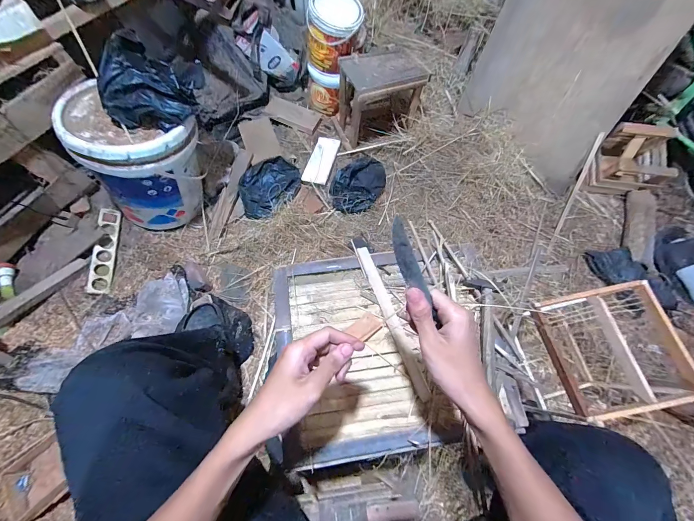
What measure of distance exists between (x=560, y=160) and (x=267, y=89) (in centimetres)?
117.8

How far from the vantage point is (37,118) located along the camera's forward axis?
76.6 centimetres

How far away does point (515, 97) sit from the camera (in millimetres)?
1077

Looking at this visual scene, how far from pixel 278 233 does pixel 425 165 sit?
0.596 metres

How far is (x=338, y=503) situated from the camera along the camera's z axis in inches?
19.36

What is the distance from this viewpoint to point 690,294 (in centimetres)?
93.9

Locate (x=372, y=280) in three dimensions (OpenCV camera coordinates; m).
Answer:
(0.048, 0.039, 0.588)

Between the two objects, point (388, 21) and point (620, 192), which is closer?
point (620, 192)

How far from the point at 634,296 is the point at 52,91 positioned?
4.587ft

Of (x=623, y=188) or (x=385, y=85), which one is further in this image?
(x=623, y=188)

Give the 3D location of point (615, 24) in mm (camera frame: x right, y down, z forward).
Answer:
(782, -687, 893)

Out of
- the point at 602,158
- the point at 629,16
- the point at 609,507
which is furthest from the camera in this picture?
the point at 602,158

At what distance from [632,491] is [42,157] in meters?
1.369

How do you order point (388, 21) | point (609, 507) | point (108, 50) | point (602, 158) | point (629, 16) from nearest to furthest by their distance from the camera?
point (609, 507)
point (108, 50)
point (629, 16)
point (602, 158)
point (388, 21)

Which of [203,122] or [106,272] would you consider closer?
[106,272]

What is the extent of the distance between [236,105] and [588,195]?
1.399 meters

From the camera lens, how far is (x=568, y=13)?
3.020 feet

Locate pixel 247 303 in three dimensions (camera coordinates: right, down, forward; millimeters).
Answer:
(-301, 131, 927)

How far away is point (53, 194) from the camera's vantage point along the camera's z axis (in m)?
0.912

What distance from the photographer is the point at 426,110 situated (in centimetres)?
122.2

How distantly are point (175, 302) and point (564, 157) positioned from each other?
4.470ft

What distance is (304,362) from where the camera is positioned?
0.316 meters

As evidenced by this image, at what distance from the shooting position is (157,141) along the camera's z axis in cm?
74.6
